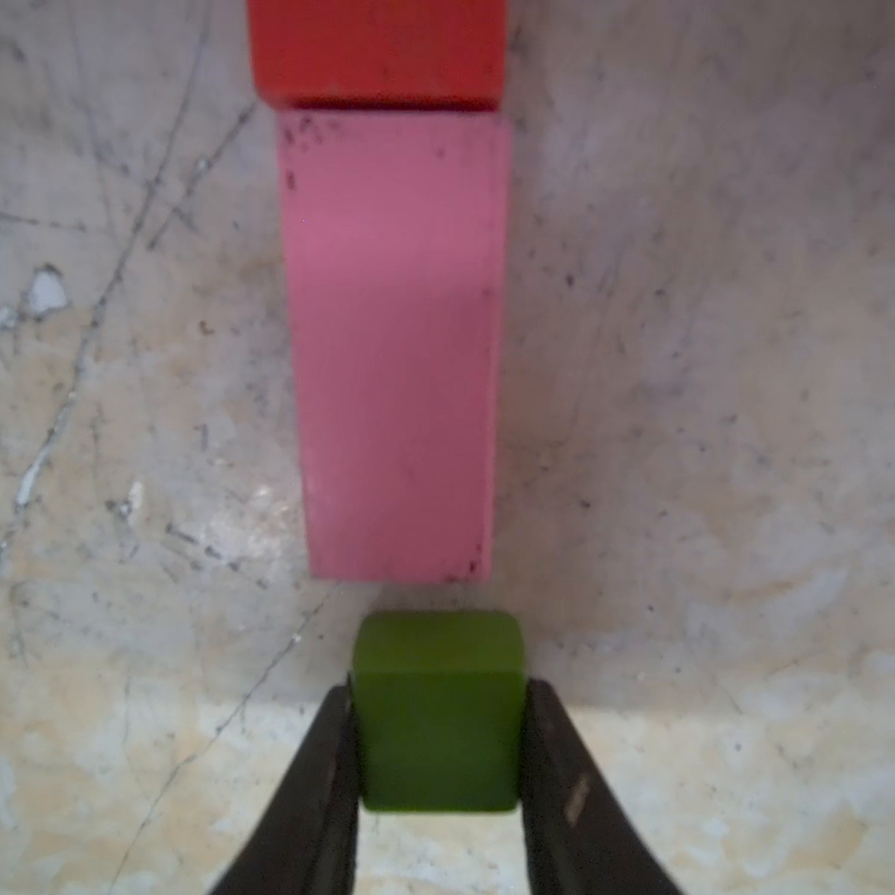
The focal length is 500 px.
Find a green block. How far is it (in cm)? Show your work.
Location: (438, 666)
Edges: (355, 711), (522, 711)
Apparent size = 522 - 355 = 167 px
Physical size ≈ 2.9 cm
Depth = focal length · physical size / apparent size = 500 · 2.9 / 167 = 8.7 cm
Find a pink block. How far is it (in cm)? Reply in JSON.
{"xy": [423, 464], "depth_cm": 7.4}
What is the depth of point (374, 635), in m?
0.092
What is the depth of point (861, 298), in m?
0.081
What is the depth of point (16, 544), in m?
0.095
